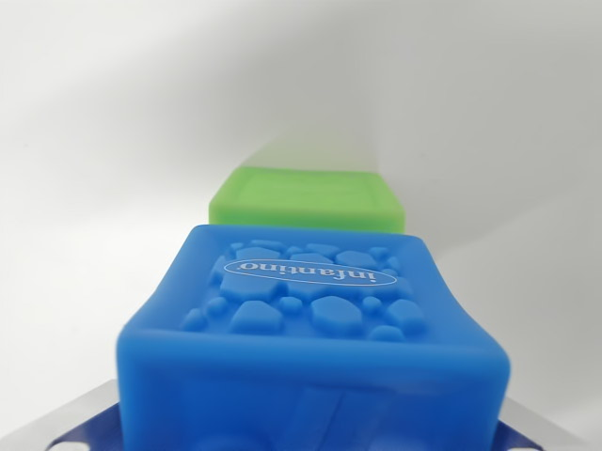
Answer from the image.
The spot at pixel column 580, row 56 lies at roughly 16.3 cm from the camera.
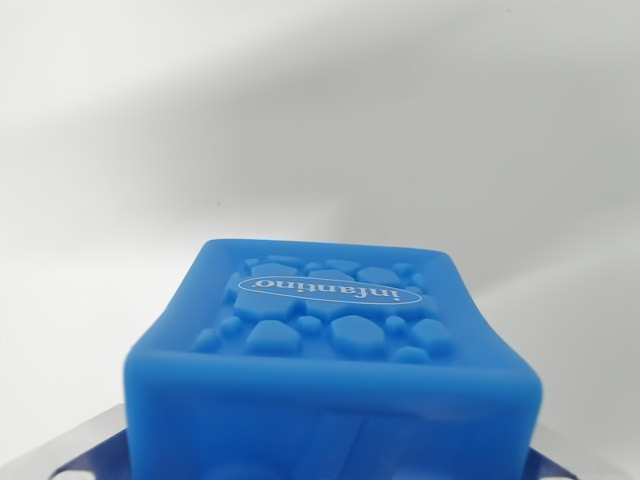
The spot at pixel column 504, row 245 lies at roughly 17.2 cm from the camera.
